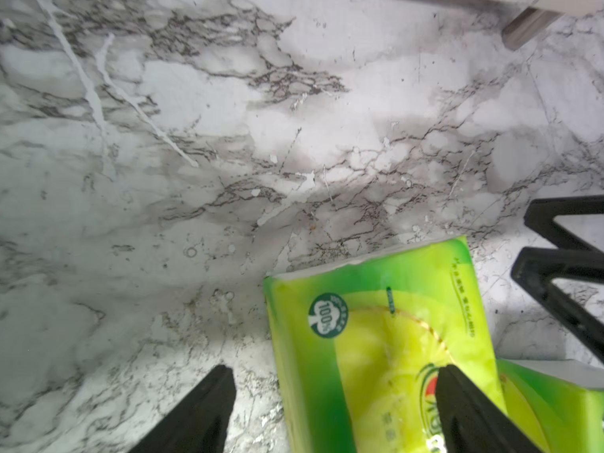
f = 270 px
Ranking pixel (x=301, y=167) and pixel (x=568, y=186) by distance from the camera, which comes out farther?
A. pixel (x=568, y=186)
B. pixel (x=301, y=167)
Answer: A
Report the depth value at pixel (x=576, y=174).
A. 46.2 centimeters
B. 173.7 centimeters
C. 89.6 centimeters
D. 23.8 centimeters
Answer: D
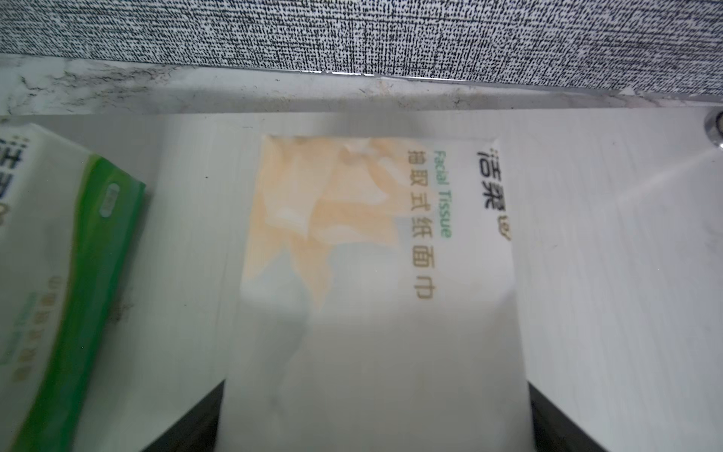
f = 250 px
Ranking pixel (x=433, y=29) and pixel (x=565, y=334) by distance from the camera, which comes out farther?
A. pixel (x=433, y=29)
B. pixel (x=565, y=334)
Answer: A
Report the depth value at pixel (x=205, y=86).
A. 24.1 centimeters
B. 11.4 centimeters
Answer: A
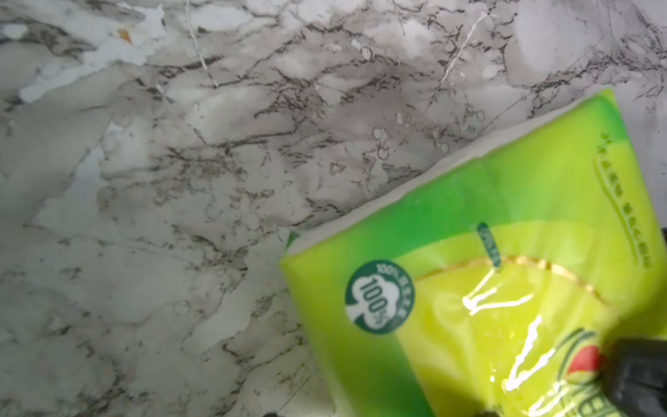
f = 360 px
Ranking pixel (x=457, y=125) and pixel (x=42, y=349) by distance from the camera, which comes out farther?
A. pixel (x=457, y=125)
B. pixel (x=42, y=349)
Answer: A
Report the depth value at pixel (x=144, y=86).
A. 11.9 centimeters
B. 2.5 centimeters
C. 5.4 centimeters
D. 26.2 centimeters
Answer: A
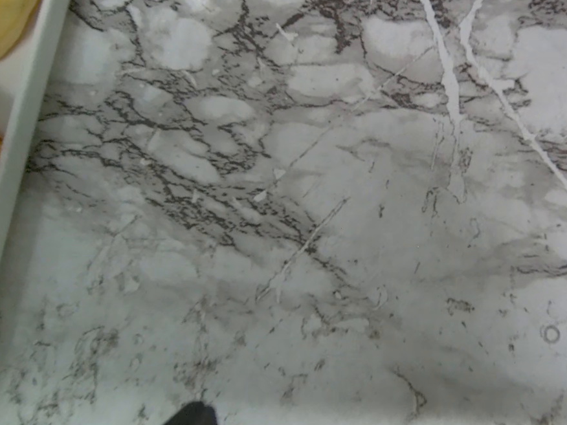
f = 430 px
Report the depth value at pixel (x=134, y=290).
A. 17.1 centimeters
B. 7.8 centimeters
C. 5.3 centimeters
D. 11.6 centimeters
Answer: A
